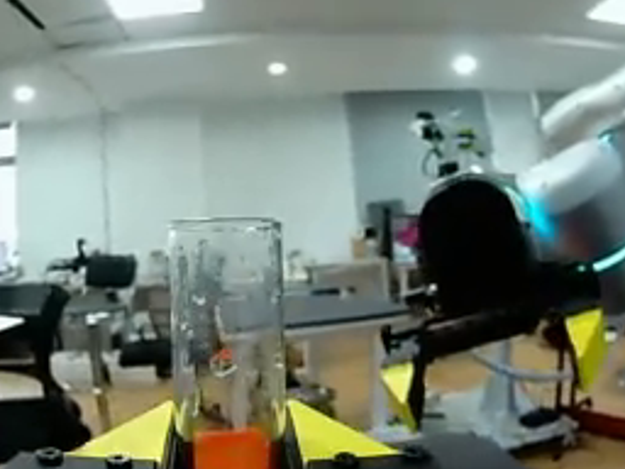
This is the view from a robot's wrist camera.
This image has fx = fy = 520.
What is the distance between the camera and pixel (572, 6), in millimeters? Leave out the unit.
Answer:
3562
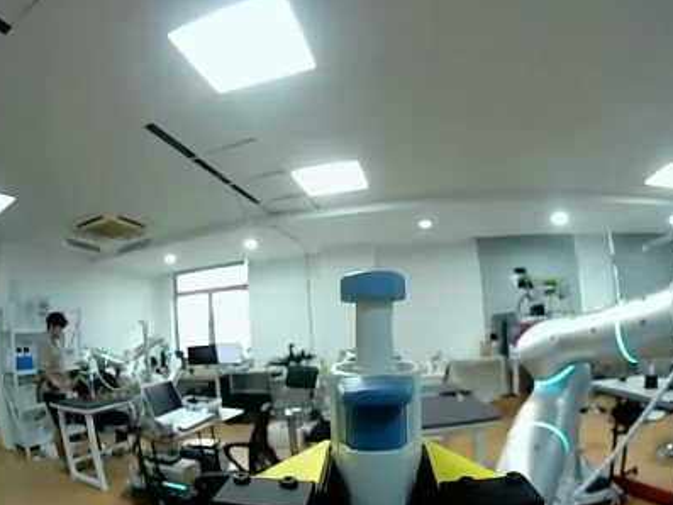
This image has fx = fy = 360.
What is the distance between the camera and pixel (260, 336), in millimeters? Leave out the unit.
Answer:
5488
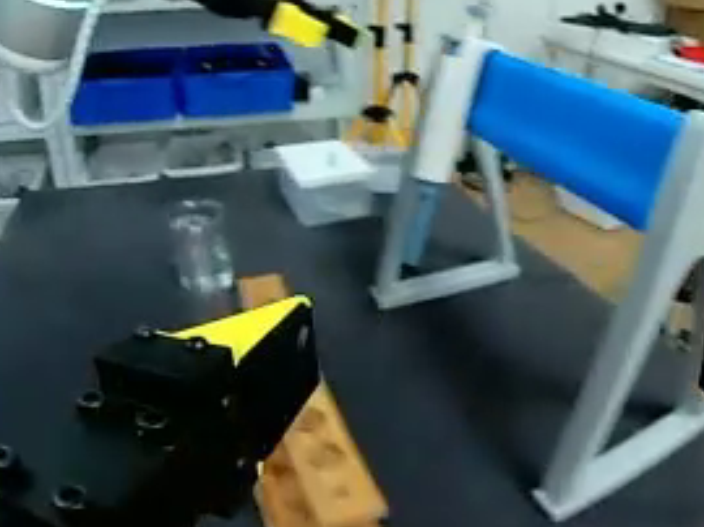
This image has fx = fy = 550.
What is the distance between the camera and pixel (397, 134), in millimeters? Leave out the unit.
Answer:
2037
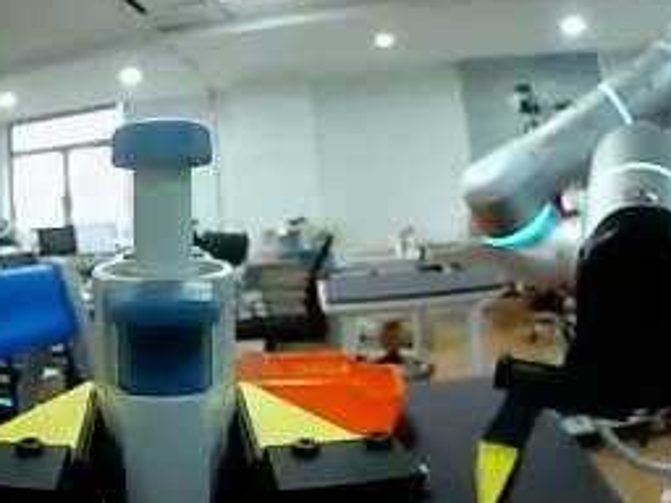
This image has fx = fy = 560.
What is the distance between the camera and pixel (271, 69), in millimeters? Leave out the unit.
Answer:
5201
